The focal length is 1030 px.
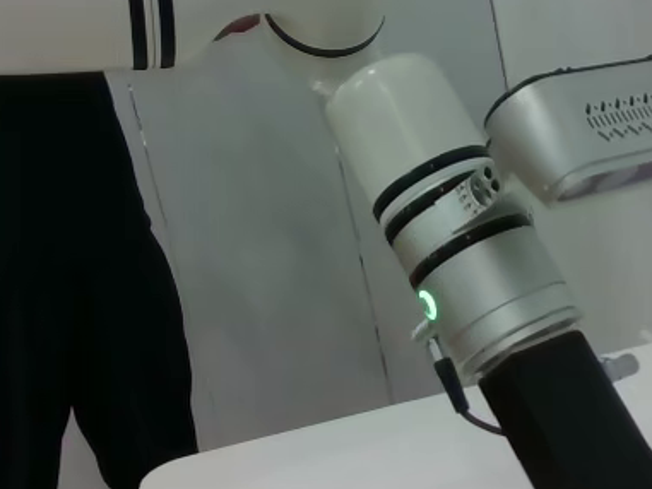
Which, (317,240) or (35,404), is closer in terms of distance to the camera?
(35,404)

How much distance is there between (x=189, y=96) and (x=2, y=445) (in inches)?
35.44

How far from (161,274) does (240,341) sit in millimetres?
721

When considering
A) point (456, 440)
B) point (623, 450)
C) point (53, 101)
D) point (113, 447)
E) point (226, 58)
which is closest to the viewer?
point (623, 450)

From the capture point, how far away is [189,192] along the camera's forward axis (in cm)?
205.5

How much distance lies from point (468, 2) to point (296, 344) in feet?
2.59

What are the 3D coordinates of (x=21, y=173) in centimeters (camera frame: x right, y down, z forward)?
(-35.8, -8.4, 125.5)

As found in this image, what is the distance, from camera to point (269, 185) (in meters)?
2.08

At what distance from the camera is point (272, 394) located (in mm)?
2162

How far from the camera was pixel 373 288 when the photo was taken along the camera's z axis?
85.23 inches

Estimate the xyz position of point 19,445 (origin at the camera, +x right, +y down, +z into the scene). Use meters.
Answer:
(-0.372, 0.245, 1.309)

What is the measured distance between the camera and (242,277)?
2.10m

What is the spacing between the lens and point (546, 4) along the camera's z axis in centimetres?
180.0

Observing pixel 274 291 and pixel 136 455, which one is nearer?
pixel 136 455

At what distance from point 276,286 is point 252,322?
0.09 metres

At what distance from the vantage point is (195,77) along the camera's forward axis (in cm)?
201.5

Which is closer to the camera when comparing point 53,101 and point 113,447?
point 53,101

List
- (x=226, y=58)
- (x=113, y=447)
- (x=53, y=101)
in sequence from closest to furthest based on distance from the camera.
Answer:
1. (x=53, y=101)
2. (x=113, y=447)
3. (x=226, y=58)

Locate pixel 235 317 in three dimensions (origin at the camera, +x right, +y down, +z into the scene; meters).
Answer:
(-0.183, 0.147, 2.117)

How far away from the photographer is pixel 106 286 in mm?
1359

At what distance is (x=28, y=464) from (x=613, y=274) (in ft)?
3.23

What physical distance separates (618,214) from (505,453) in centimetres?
109.5

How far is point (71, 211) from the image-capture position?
130.0 centimetres
